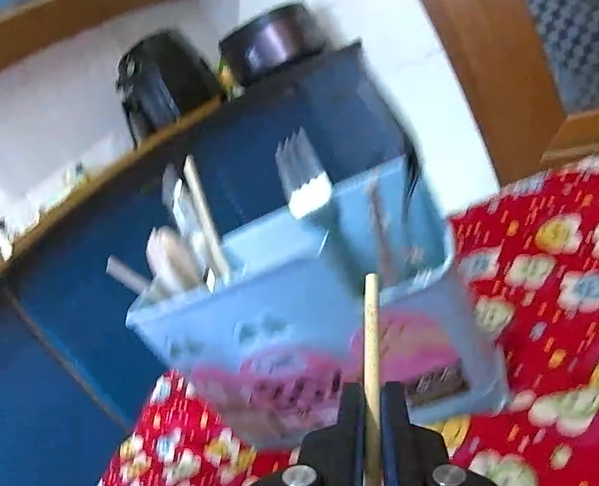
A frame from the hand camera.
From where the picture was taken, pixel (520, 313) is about 26 cm away.
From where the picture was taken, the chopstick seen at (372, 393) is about 11 cm away.
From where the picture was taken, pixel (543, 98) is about 108 cm away.
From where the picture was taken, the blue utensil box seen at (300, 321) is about 20 cm away.
